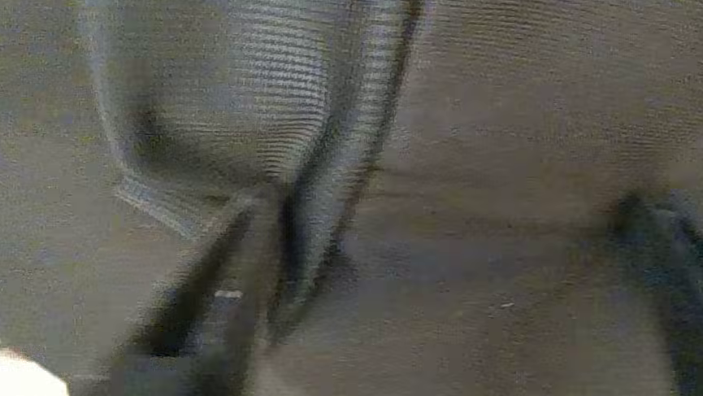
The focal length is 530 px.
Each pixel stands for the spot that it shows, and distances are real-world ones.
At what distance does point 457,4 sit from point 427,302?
0.237 feet

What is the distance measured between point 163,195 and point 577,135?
0.103m

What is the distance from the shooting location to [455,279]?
0.131 m

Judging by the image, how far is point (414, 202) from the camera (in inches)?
5.01

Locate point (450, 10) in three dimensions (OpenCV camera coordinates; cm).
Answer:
(2.1, -3.8, 10.8)

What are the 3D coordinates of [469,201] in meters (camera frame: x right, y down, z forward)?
(0.029, 0.001, 0.124)

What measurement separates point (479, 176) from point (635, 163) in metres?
0.036

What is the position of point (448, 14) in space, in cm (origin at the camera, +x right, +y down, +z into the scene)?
(2.0, -3.8, 10.8)

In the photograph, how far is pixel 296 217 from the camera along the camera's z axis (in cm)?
13.2

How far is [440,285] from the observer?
13.3 centimetres

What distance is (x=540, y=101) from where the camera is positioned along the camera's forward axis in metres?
0.112

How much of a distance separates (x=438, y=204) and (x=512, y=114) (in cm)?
2.8

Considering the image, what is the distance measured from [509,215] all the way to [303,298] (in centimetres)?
5.8

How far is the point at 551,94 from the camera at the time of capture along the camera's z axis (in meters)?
0.111

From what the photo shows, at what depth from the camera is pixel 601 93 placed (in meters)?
0.109

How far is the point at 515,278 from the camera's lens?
127 mm

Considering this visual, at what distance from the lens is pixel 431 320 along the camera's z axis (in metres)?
0.136
